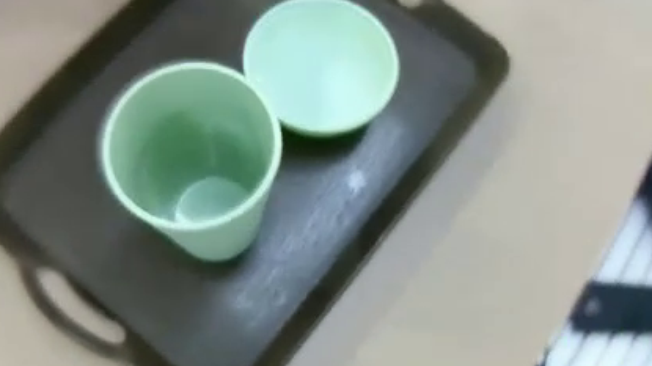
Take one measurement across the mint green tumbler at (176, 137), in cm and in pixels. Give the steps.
Real size ≈ 9.1 cm
Edge pixels: (121, 98), (267, 201)
Apparent size = √((267 − 121)² + (201 − 98)²) = 179 px
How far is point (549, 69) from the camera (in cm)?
48.5
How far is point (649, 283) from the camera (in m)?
0.59
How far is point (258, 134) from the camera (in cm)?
31.7
